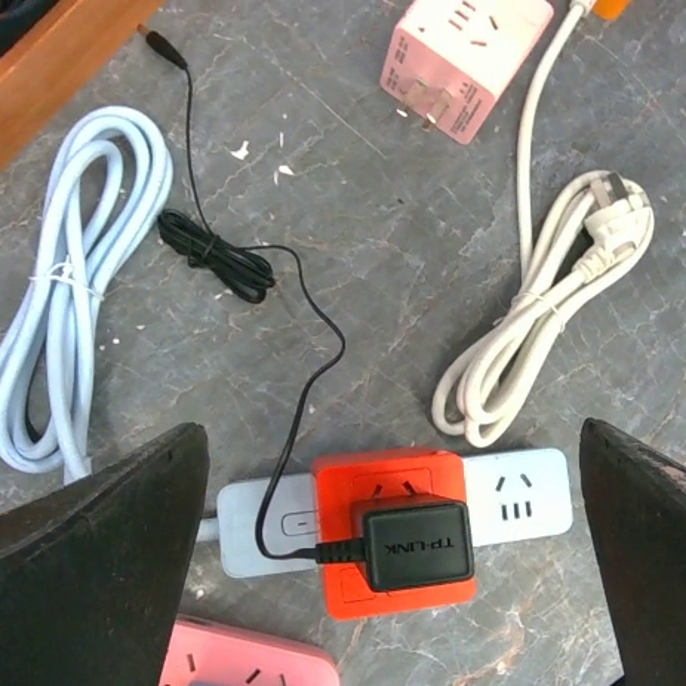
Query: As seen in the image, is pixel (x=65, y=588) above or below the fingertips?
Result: below
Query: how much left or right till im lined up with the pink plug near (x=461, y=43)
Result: right by 1.3 in
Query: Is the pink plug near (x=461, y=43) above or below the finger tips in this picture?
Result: above
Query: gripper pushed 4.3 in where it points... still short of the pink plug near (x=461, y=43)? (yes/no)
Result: yes
